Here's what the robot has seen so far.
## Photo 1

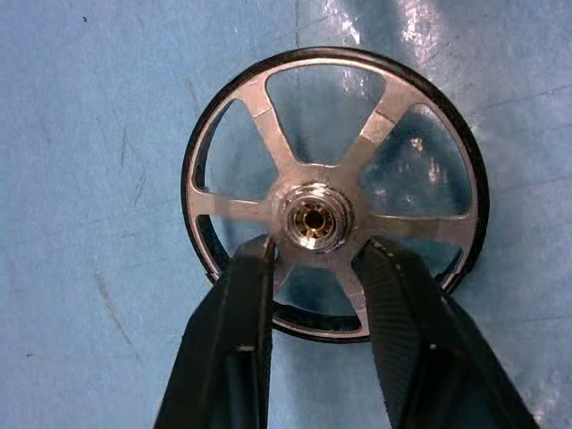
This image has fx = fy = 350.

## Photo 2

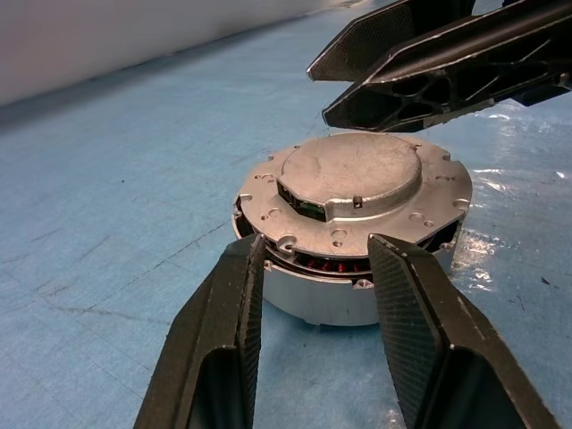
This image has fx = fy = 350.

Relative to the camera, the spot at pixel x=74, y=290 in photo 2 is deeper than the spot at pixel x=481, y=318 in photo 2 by 4.0in.
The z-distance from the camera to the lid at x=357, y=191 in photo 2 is 5.4in.
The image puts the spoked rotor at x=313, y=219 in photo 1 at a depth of 3.6in.
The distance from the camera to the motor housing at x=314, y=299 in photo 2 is 5.3in.
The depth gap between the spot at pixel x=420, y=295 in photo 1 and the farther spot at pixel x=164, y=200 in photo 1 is 2.9in.
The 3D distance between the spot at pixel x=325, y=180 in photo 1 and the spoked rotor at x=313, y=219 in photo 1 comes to 0.4in.
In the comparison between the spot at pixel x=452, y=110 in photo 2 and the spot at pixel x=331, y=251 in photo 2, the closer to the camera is the spot at pixel x=452, y=110 in photo 2.
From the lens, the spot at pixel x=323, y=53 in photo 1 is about 3.3in away.
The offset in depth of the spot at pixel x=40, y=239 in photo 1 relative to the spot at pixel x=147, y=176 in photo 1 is 0.9in.
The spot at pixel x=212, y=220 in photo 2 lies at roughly 7.9in from the camera.
